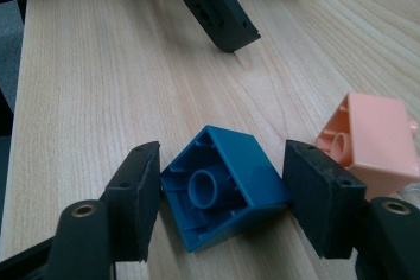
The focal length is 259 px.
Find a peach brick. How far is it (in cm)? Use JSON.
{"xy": [374, 139], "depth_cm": 8.3}
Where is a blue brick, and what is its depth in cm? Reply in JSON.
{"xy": [224, 187], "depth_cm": 7.9}
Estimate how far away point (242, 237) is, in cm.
9.9
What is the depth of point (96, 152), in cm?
11.9
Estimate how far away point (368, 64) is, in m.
0.147
